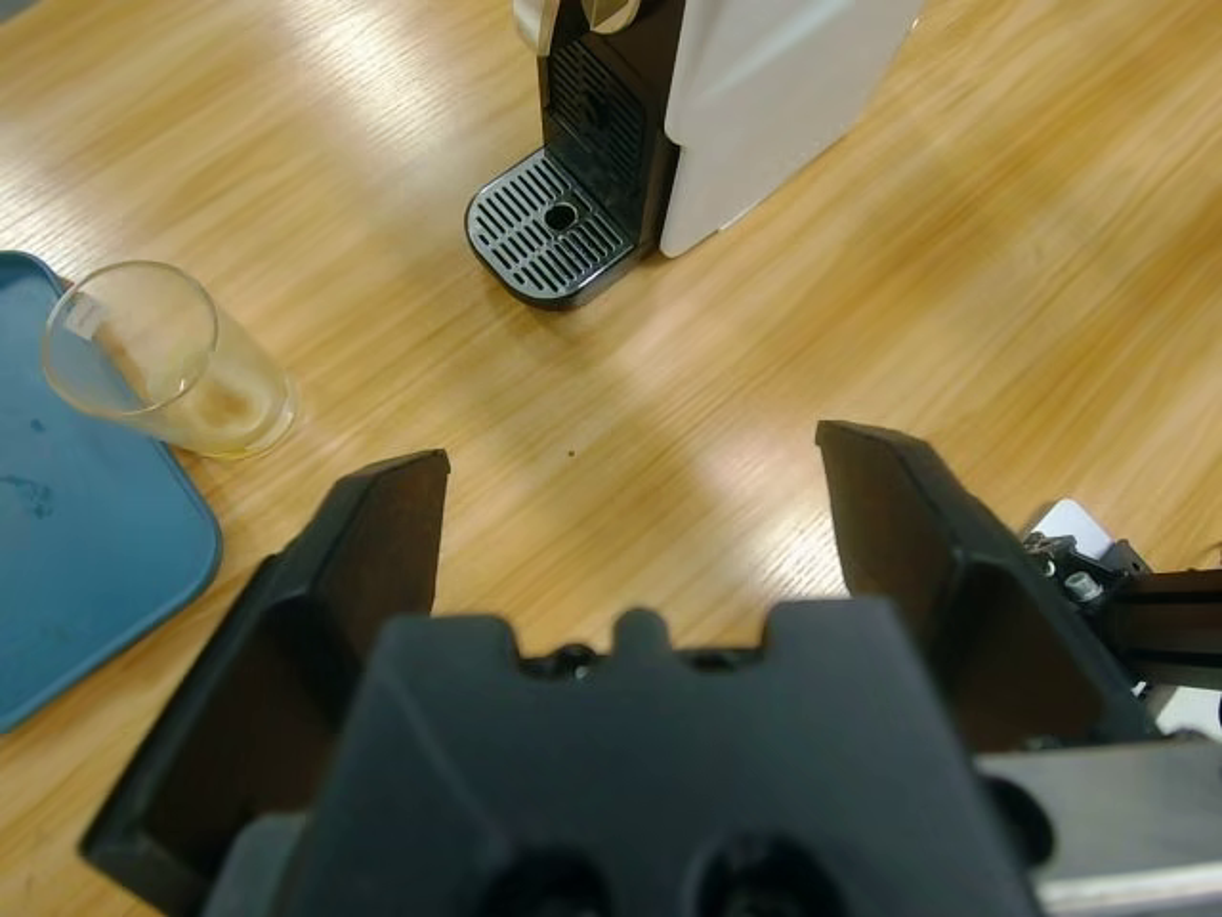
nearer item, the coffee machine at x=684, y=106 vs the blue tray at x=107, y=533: the coffee machine
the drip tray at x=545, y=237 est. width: 9 cm
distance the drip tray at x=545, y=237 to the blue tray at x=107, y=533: 29 cm
